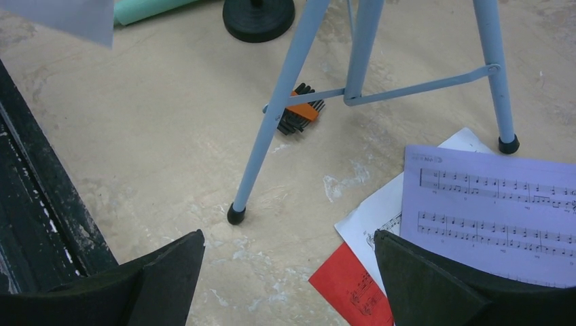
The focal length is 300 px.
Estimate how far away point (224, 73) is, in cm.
41.8
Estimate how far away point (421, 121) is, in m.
0.372
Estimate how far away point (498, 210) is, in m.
0.325
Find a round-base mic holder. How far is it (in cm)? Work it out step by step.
Pixel: (259, 20)
Opposite edges: (223, 21), (293, 21)
Size in pixels = 293 - 223 = 70 px
Actual size ≈ 10.3 cm
Distance from the camera = focal length * actual size / size in pixels = 300 * 10.3 / 70 = 44.1 cm
